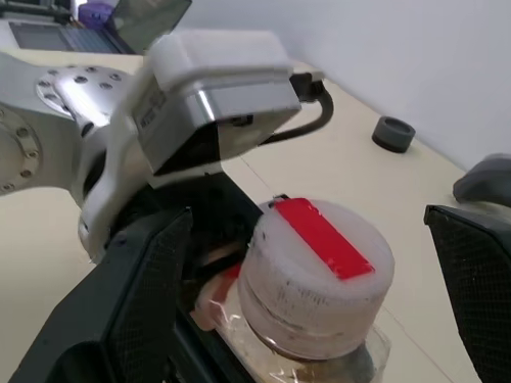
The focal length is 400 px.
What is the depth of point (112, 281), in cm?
6.7
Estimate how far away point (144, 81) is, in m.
0.113
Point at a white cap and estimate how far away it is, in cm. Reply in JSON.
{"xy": [318, 268], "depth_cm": 9.7}
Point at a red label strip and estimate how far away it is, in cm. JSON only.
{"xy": [325, 240], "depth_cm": 10.4}
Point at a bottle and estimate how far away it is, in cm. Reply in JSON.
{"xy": [295, 315], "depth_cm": 9.7}
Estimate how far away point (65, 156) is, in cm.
19.1
